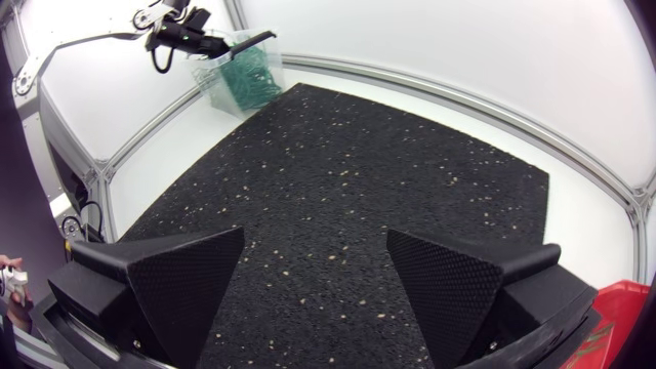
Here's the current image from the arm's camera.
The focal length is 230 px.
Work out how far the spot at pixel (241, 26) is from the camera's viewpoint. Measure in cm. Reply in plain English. The spot at pixel (241, 26) is at a depth of 70.1 cm.
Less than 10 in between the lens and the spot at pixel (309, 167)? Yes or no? no
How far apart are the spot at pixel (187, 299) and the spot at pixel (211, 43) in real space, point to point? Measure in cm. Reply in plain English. From the spot at pixel (187, 299) to the spot at pixel (211, 43) it is 47.5 cm.
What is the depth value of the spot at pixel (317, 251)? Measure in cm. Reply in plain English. From where the picture was taken, the spot at pixel (317, 251) is about 27.5 cm away.
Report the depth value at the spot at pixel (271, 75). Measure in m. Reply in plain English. The range from the camera to the spot at pixel (271, 75) is 0.507 m.
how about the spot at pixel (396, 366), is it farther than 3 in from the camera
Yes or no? yes
